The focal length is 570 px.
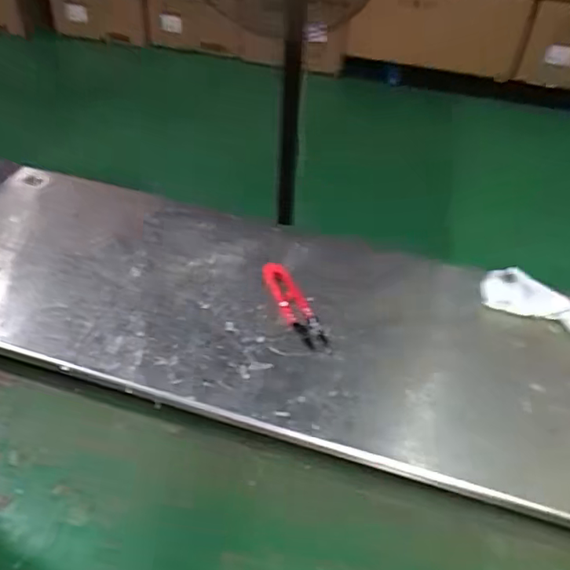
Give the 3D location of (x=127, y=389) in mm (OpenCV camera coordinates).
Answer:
(-120, 79, 434)

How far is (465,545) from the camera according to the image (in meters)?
0.375

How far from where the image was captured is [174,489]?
0.407m

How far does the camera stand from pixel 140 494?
15.96 inches

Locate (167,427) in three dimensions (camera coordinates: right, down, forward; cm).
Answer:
(-9.1, 11.1, 44.2)

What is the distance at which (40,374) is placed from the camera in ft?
1.546

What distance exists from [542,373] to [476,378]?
54 mm

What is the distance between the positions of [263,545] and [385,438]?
111mm

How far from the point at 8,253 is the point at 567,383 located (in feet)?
1.644

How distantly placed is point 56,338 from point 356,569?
28.3 cm

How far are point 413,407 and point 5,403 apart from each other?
323 mm

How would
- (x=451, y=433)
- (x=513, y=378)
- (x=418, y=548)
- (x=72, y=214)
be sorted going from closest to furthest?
(x=418, y=548) → (x=451, y=433) → (x=513, y=378) → (x=72, y=214)

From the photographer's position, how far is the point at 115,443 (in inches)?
17.16

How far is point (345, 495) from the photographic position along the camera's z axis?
39.9 centimetres

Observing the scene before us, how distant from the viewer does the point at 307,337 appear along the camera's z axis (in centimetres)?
47.1

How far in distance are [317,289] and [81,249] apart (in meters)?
0.232

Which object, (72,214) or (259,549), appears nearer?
(259,549)

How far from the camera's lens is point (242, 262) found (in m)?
0.536

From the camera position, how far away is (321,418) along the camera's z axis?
41.9 cm

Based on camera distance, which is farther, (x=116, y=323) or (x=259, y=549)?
(x=116, y=323)

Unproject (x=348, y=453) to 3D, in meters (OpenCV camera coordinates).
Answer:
(0.045, 0.120, 0.404)

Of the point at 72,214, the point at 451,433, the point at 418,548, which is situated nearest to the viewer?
the point at 418,548

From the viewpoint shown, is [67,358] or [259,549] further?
[67,358]
